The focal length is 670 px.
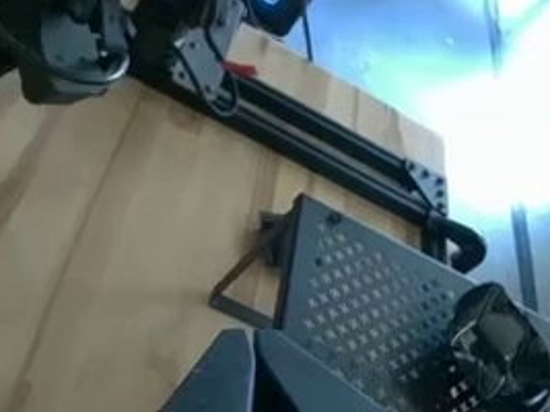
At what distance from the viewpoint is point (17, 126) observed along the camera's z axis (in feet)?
1.89

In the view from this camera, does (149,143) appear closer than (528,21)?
Yes

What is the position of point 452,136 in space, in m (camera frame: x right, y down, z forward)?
(0.694, -0.269, 2.778)

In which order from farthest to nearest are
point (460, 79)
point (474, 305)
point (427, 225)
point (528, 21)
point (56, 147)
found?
point (528, 21) > point (460, 79) > point (427, 225) > point (56, 147) > point (474, 305)

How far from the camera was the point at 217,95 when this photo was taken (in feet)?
2.35

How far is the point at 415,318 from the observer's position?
468mm

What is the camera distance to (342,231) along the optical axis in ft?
1.58

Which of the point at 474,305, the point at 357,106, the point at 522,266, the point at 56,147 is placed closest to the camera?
the point at 474,305

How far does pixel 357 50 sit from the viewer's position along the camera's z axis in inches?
109.70

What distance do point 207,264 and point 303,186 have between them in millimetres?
175

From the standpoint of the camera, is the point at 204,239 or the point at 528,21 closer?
the point at 204,239

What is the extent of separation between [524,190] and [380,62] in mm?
774

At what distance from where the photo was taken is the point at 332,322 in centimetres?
42.4

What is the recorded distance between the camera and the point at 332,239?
47.1 centimetres

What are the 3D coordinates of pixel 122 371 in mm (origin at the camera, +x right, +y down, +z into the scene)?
(-116, 125, 493)

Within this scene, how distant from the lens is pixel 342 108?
0.84 m

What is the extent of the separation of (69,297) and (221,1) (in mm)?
310

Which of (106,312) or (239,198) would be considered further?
(239,198)

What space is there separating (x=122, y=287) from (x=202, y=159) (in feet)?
0.60

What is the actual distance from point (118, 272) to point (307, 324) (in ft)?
0.65

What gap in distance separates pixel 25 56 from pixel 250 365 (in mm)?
397

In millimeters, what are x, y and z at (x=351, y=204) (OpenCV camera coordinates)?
(81, 0, 748)

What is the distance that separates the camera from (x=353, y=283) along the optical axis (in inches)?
17.92
